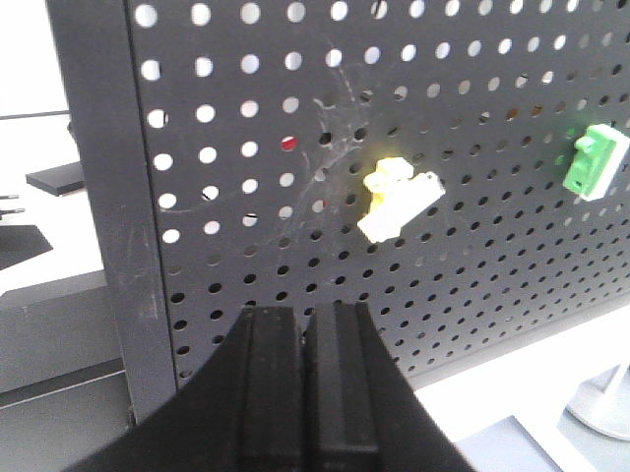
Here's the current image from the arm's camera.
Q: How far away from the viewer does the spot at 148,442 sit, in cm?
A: Looks like 6.7 cm.
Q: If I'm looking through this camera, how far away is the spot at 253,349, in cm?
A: The spot at 253,349 sits about 9.4 cm away.
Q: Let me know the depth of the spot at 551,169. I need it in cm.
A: About 26.5 cm.
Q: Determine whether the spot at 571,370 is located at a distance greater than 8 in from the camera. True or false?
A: true
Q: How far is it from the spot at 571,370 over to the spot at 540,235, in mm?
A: Roughly 158 mm in a straight line.
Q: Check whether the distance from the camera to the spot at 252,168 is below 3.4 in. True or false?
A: false
